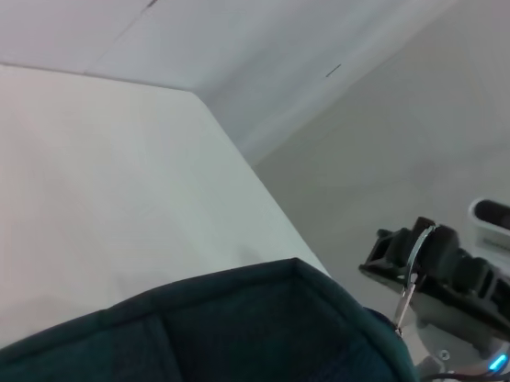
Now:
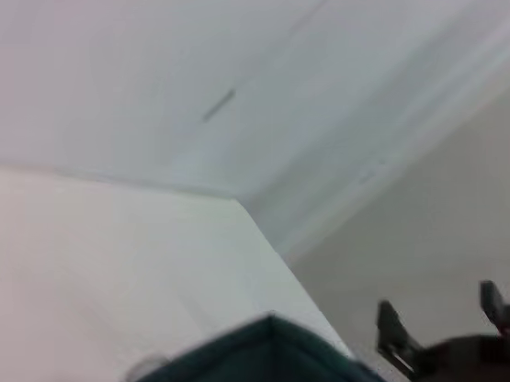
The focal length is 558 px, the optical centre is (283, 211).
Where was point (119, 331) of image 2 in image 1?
[62, 226]
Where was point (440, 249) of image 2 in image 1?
[407, 146]
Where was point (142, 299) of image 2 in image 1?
[87, 195]
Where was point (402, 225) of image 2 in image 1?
[372, 122]
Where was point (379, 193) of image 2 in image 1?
[350, 89]
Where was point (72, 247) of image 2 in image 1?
[9, 142]
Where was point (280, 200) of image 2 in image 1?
[242, 96]
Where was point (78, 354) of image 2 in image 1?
[18, 248]
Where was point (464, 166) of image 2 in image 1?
[436, 61]
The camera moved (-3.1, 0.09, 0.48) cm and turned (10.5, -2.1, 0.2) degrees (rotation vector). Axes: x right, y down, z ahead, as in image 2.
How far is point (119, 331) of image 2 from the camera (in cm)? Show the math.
In image 1: (62, 226)
Lens distortion: small
Corrected for the turn = (62, 226) rotated by (-10.5, 2.1, -0.2) degrees = (81, 330)
Disparity in x = 81 - 119 = -38 px
Pixels from centre = 81 - 283 = -202 px
Depth = (focal length * move right - pixels from centre * move ahead) / disparity = (558 * (-3.1) - (-202) * 0.48) / (-38) = (-1729.8 - (-96.96)) / (-38) = -1632.84 / (-38) = 43.0 cm
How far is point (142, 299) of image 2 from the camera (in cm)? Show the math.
In image 1: (87, 195)
Lens distortion: small
Corrected for the turn = (87, 195) rotated by (-10.5, 2.1, -0.2) degrees = (108, 298)
Disparity in x = 108 - 142 = -34 px
Pixels from centre = 108 - 283 = -175 px
Depth = (focal length * move right - pixels from centre * move ahead) / disparity = (558 * (-3.1) - (-175) * 0.48) / (-34) = (-1729.8 - (-84)) / (-34) = -1645.8 / (-34) = 48.4 cm
